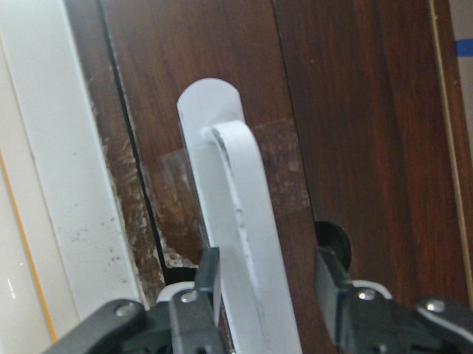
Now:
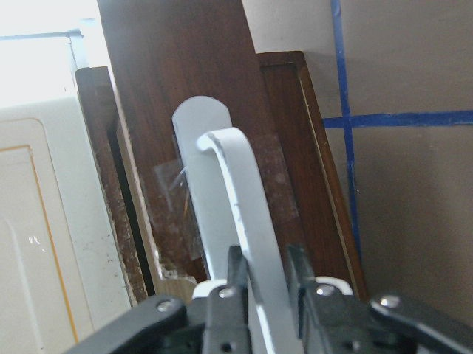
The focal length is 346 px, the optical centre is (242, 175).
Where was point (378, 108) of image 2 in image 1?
out of view
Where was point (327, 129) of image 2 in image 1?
[461, 58]
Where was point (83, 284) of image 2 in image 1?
[74, 294]
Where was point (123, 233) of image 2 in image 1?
[135, 219]
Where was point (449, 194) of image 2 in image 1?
out of view
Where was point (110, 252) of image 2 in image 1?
[115, 246]
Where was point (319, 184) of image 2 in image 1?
[440, 148]
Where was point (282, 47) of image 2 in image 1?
out of view
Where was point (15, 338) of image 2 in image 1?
out of view
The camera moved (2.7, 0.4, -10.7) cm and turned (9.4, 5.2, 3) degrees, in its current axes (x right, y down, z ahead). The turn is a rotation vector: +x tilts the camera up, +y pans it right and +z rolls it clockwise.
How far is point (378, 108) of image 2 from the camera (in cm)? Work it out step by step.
Match in image 1: out of view, so can't triangulate
Estimated depth ≈ 27.3 cm
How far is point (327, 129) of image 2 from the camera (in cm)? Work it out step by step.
Match in image 1: (461, 58)
Lens distortion: small
Without the rotation = (461, 58) rotated by (-9.4, -5.2, -3) degrees = (407, 113)
Shift in x = 407 − 327 = 80 px
Pixels from centre = 407 − 242 = 165 px
Depth = (focal length × move right − pixels from centre × move ahead) ÷ shift = (346 × 2.7 − 165 × (-10.7)) ÷ 80 = (934.2 − (-1765.5)) ÷ 80 = 2699.7 ÷ 80 = 33.7 cm
